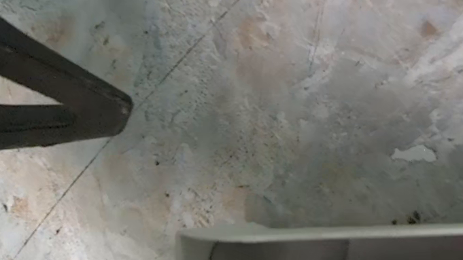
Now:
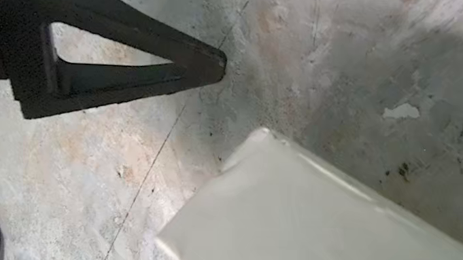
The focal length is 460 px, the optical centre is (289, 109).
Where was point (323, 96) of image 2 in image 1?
[320, 128]
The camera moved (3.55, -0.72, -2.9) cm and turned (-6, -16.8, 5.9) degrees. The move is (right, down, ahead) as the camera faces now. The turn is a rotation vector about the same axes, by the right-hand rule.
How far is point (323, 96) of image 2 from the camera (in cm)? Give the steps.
Match in image 1: (320, 128)
Lens distortion: small
With the camera's turn undone = (320, 128) rotated by (6, 16.8, -5.9) degrees = (462, 68)
Shift in x = 462 − 323 = 139 px
Pixels from centre = 462 − 289 = 173 px
Depth = (focal length × move right − pixels from centre × move ahead) ÷ shift = (460 × 3.55 − 173 × (-2.9)) ÷ 139 = (1633 − (-501.7)) ÷ 139 = 2134.7 ÷ 139 = 15.4 cm
